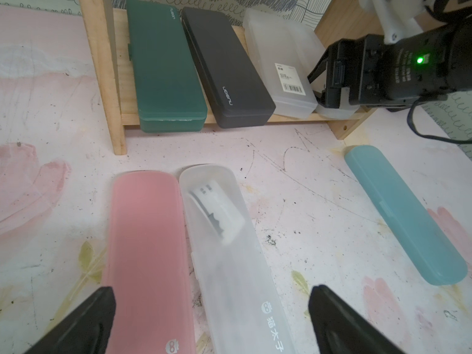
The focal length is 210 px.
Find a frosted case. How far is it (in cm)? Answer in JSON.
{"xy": [227, 272], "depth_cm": 22.9}
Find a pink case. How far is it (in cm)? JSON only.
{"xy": [148, 243], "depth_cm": 21.0}
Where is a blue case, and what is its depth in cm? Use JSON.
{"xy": [403, 214], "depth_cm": 31.5}
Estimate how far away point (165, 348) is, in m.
0.172
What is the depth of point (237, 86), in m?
0.243
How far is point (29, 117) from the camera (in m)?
0.262
